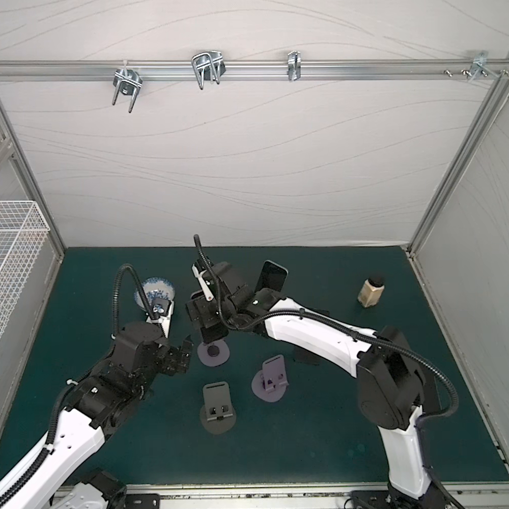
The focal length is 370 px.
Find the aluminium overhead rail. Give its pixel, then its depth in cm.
(231, 69), 80.2 cm
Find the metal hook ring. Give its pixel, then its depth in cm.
(293, 71), 79.7 cm
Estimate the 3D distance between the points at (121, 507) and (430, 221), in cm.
113.9
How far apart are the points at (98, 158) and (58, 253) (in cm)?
39.3
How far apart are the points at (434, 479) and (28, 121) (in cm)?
116.7
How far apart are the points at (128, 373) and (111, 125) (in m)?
0.668
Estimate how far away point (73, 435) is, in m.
0.493
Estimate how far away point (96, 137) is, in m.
0.971
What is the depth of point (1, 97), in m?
0.890
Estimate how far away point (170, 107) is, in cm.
89.3
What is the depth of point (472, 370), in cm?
101.2
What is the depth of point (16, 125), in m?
0.942
